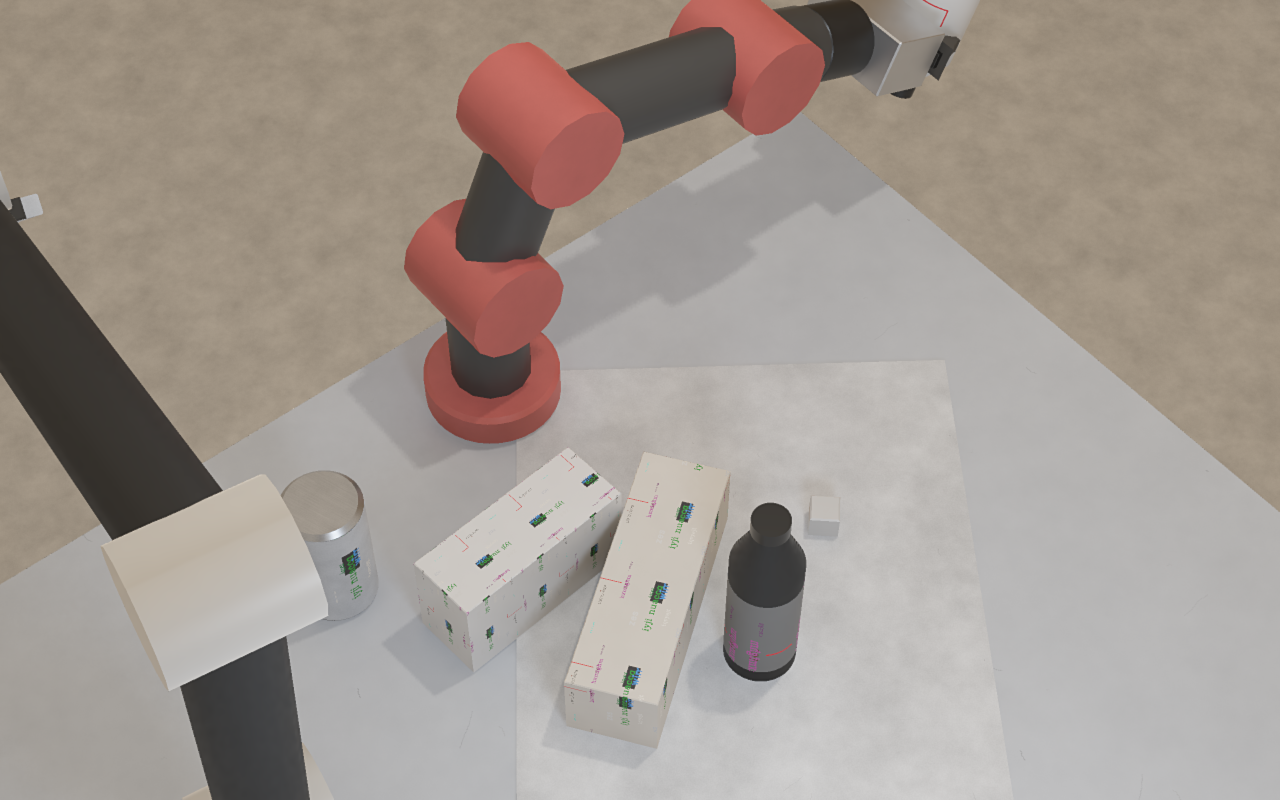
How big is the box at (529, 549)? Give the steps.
Physical span ~ 18.2 cm
Edges: (429, 629), (611, 485)
Apparent span = sqrt((611 - 429)**2 + (629 - 485)**2) = 232 px
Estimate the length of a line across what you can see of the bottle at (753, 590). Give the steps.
Physical span ~ 5.5 cm
Edges: (727, 588), (802, 595)
Apparent span = sqrt((802 - 727)**2 + (595 - 588)**2) = 75 px
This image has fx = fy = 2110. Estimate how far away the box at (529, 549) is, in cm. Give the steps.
Distance = focal length * physical span / apparent span = 2110 * 18.2 / 232 = 165.5 cm
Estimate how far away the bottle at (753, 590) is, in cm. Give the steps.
Distance = focal length * physical span / apparent span = 2110 * 5.5 / 75 = 154.7 cm
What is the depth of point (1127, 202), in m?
3.20
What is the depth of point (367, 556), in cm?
164.1
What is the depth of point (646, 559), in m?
1.63
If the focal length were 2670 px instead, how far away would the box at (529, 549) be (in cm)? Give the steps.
Distance = focal length * physical span / apparent span = 2670 * 18.2 / 232 = 209.5 cm
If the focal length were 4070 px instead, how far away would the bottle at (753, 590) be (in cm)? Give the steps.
Distance = focal length * physical span / apparent span = 4070 * 5.5 / 75 = 298.5 cm
